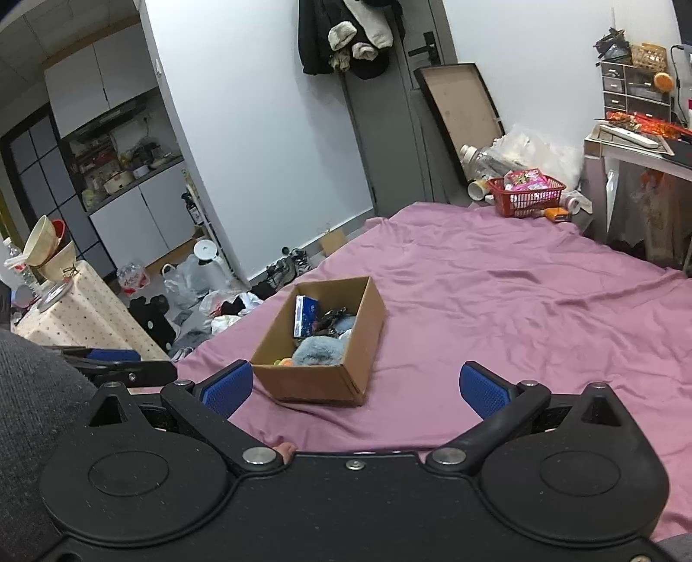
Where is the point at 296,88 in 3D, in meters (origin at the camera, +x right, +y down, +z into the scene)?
(-0.308, -1.033, 1.455)

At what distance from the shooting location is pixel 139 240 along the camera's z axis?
2204 mm

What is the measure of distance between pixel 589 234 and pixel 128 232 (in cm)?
285.9

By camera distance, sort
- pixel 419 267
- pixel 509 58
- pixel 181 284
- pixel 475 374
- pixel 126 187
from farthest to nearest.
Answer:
pixel 126 187, pixel 181 284, pixel 509 58, pixel 419 267, pixel 475 374

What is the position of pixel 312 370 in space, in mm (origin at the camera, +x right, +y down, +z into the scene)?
(-57, 113, 414)

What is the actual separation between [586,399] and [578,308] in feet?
1.575

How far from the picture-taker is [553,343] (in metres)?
0.418

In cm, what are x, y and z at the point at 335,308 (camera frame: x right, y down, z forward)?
(-3.6, 4.5, 60.4)

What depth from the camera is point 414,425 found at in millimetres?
391

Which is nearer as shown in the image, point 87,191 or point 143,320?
point 143,320

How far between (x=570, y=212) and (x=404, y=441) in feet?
2.308

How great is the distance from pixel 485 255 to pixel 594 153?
0.345 m

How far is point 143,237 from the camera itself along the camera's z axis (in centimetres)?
221.7

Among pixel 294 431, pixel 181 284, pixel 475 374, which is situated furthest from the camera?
pixel 181 284

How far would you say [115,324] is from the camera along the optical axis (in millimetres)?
733

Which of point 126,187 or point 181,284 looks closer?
point 181,284

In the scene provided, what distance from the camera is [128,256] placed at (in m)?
2.179

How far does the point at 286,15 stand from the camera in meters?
1.222

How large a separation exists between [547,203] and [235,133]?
136.3 cm

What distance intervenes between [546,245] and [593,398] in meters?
0.654

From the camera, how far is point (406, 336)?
535 mm

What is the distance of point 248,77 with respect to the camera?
1282 mm
